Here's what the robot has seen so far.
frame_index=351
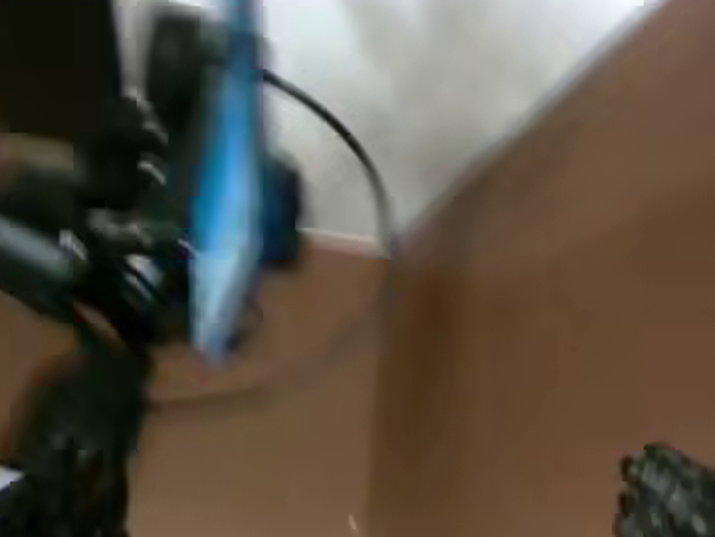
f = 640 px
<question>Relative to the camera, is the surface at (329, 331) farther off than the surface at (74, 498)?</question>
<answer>yes</answer>
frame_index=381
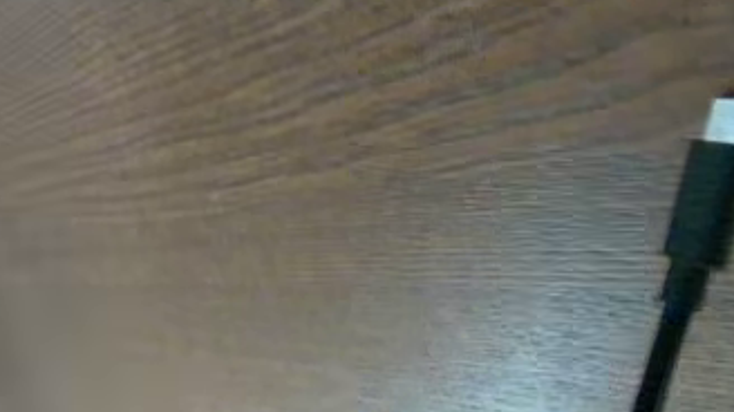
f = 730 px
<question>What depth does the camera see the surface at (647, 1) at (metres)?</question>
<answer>It's about 0.112 meters away.</answer>
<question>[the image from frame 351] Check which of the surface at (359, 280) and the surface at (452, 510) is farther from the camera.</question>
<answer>Farther: the surface at (359, 280)</answer>
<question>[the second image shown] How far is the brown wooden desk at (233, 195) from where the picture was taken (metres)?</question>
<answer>The brown wooden desk at (233, 195) sits about 0.232 meters away.</answer>
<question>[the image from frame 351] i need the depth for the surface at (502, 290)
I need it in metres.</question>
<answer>The depth is 0.616 meters.</answer>
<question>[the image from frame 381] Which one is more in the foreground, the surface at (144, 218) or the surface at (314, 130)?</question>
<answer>The surface at (314, 130) is closest.</answer>
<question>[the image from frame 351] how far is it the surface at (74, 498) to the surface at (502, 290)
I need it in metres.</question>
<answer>Best guess: 0.562 meters.</answer>
